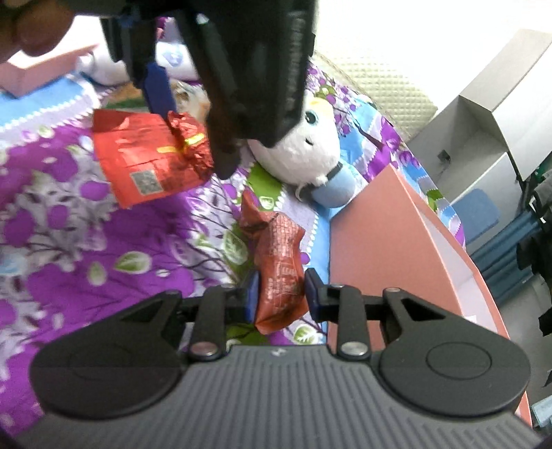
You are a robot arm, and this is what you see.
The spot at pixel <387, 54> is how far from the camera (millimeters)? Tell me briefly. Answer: The spot at pixel <387, 54> is at a depth of 1486 mm.
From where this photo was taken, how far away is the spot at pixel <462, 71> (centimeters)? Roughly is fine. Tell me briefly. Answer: From where the picture was taken, the spot at pixel <462, 71> is about 147 cm away.
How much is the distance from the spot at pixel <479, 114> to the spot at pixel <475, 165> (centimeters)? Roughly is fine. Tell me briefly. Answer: The spot at pixel <479, 114> and the spot at pixel <475, 165> are 41 cm apart.
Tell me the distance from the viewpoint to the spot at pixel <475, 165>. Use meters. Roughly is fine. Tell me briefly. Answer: The estimated depth of the spot at pixel <475, 165> from the camera is 1.56 m.
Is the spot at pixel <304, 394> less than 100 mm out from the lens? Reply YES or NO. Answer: YES.
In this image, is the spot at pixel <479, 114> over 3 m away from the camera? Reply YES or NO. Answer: NO.
